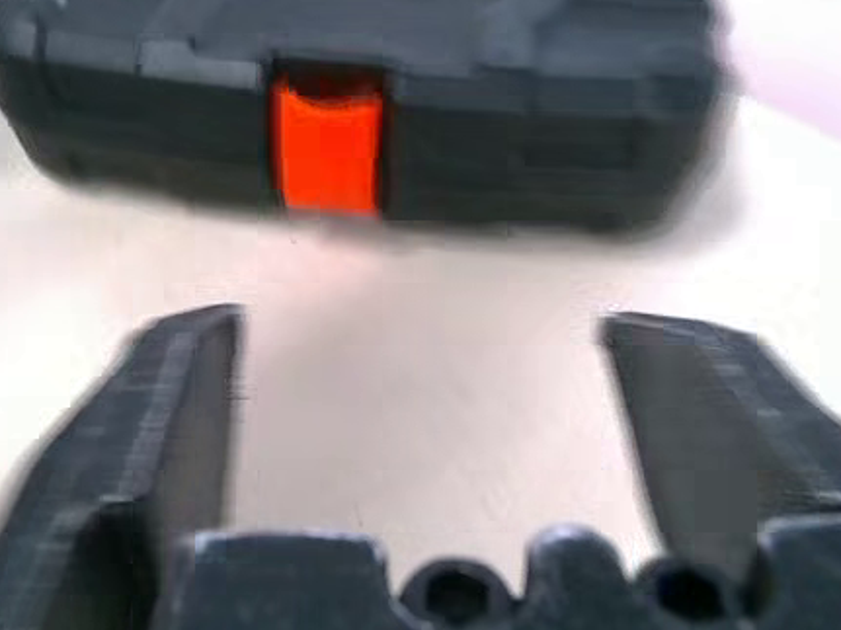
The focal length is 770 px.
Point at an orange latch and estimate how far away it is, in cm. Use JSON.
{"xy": [328, 143], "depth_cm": 20.3}
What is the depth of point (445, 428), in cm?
18.3
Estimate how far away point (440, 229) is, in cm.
22.5
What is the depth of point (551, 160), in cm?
20.4
